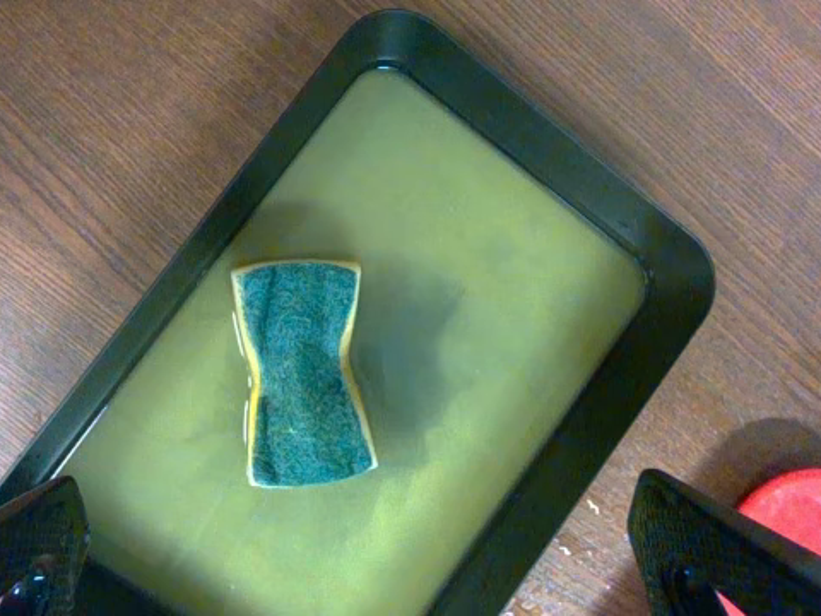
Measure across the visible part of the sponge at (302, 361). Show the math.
True span ≈ 9.0 cm
Endpoints: (294, 260), (313, 483)
Apparent span = √((313 − 294)² + (483 − 260)²) = 224 px
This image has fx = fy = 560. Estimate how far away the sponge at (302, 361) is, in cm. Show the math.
Distance = focal length × true span / apparent span = 560 × 9.0 / 224 = 22.5 cm
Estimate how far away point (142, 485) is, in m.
0.24
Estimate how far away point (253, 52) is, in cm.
25.4
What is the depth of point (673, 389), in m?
0.28
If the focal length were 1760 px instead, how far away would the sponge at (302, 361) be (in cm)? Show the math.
Distance = focal length × true span / apparent span = 1760 × 9.0 / 224 = 70.7 cm
